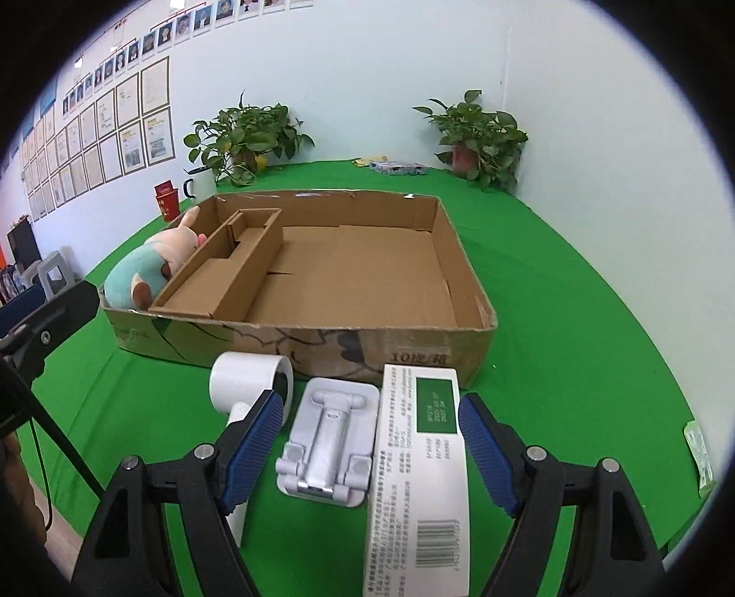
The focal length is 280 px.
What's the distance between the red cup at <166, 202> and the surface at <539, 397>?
90.4 cm
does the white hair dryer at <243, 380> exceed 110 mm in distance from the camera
yes
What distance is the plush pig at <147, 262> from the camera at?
23.6 cm
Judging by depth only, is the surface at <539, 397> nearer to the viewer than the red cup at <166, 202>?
yes
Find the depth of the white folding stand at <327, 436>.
19.6 cm
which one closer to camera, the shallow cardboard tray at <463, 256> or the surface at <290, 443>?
the surface at <290, 443>
